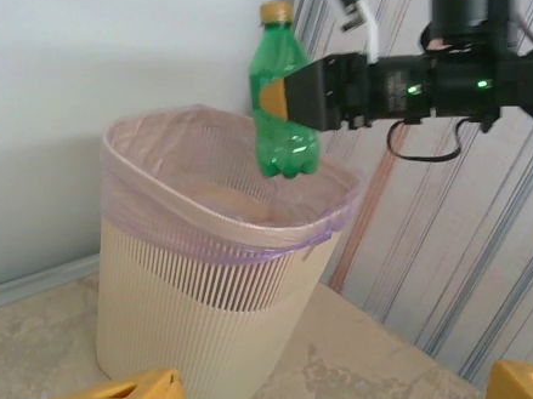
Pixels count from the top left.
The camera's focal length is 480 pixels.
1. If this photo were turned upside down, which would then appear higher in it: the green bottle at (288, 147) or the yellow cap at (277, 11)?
the green bottle
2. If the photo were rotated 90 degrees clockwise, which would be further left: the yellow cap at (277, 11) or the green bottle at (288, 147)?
the green bottle
